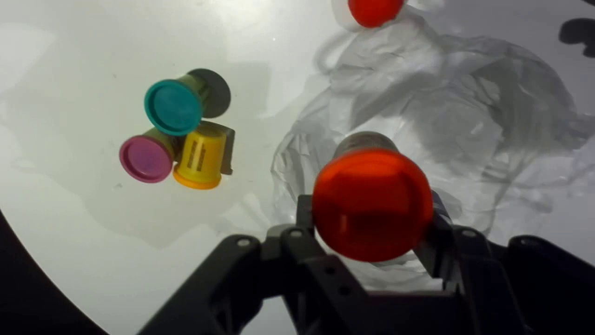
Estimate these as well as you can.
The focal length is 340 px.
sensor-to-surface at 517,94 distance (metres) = 0.299
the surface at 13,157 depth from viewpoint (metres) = 0.418
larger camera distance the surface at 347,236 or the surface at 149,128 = surface at 149,128
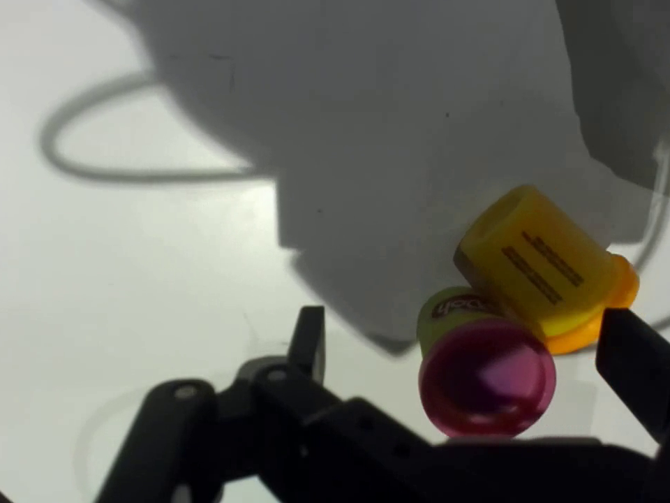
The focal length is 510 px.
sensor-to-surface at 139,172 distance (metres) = 0.220
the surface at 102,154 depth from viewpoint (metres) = 0.218
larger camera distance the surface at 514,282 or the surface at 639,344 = surface at 514,282
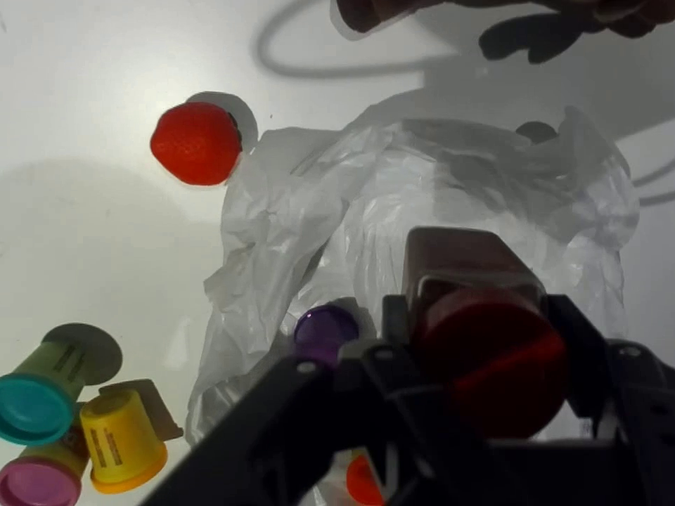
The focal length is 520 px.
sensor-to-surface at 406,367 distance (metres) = 0.118
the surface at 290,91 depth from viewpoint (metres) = 0.310
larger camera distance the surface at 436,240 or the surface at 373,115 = surface at 373,115
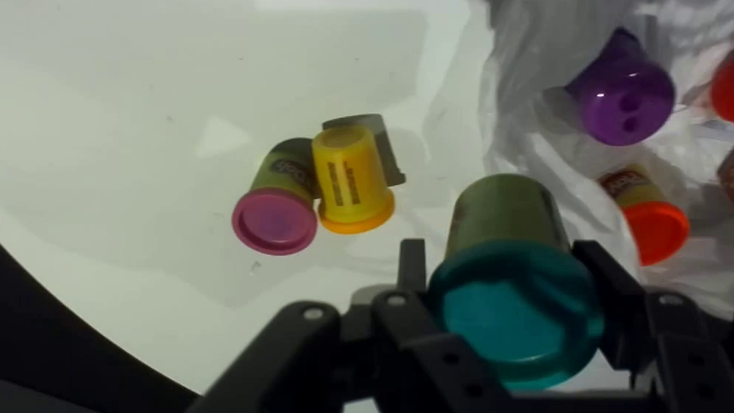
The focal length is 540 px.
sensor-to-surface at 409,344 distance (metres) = 0.101
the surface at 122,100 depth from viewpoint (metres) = 0.344
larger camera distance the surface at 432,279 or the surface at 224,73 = surface at 224,73
